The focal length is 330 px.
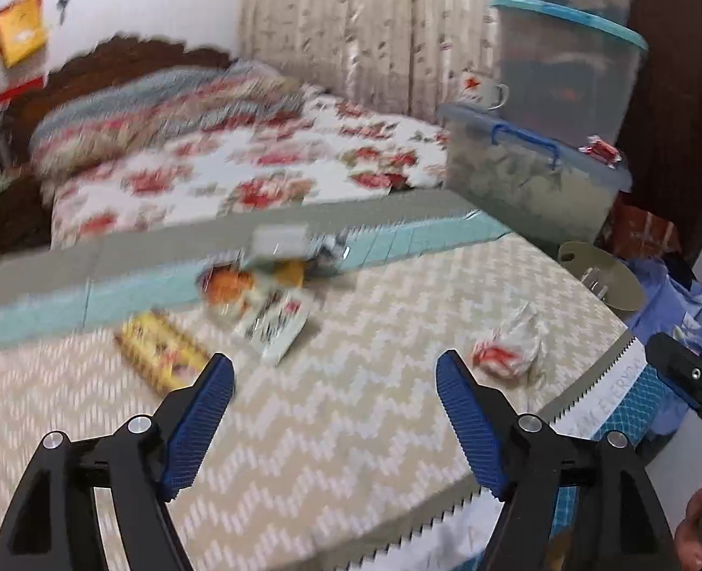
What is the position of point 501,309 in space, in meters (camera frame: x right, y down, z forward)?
(0.189, 0.031, 0.385)

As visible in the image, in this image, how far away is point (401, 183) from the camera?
857 millimetres

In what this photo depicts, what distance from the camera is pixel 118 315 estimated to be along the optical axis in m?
0.308

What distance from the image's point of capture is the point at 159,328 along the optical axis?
27.3cm

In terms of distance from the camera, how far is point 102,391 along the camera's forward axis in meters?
0.230

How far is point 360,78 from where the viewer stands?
4.904 feet

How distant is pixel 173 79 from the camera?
1.513 meters

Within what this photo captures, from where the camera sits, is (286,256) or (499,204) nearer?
(286,256)

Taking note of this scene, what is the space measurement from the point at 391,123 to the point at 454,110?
29.24 inches

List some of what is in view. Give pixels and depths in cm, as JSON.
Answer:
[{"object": "white printed packet", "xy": [278, 326], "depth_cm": 30.9}, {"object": "yellow packet", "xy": [159, 348], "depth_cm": 25.6}, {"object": "tan bin", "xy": [607, 275], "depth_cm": 55.7}, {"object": "chevron bedspread", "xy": [345, 432], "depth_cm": 24.6}, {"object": "crumpled white-and-red wrapper", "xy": [510, 342], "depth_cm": 27.8}, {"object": "floral quilt", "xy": [238, 167], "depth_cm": 91.3}]

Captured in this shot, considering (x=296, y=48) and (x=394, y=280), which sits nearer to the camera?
(x=394, y=280)

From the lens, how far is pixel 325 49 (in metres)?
1.476

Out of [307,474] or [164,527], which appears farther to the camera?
[307,474]

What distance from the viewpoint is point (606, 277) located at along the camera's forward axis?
1.829 feet

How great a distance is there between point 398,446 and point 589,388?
237 mm

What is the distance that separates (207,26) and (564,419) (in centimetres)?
270.5

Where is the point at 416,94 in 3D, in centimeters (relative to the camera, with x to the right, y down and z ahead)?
(31.4, -88.3, 134.1)

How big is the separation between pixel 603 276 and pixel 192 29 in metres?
2.614
